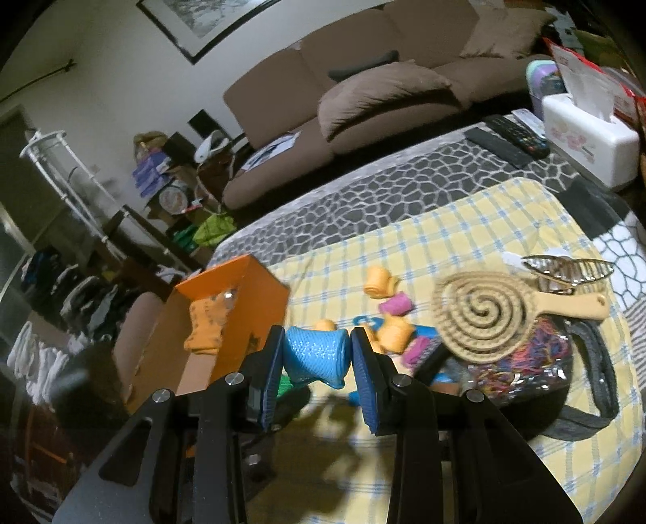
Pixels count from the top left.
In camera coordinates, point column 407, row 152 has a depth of 464 mm.
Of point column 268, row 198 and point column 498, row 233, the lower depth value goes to point column 498, row 233.
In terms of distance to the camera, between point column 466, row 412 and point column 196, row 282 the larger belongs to point column 196, row 282.
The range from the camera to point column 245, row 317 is 285 mm.
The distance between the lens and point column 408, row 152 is 463 mm.
